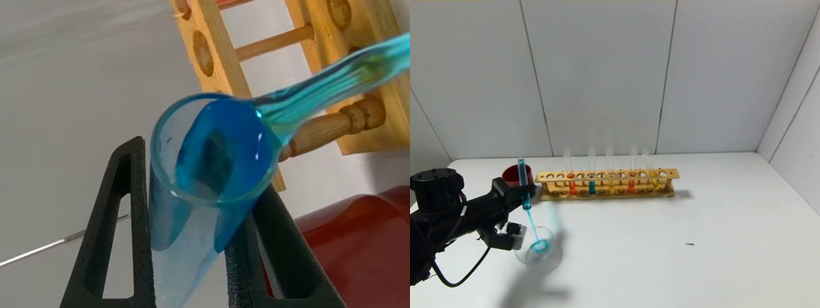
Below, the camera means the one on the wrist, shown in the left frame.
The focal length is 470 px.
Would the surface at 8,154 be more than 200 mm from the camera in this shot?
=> yes
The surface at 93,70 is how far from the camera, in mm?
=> 419 mm
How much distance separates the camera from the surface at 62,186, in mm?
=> 407 mm
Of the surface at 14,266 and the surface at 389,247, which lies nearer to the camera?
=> the surface at 389,247
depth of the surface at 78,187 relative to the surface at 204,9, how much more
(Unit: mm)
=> 199 mm
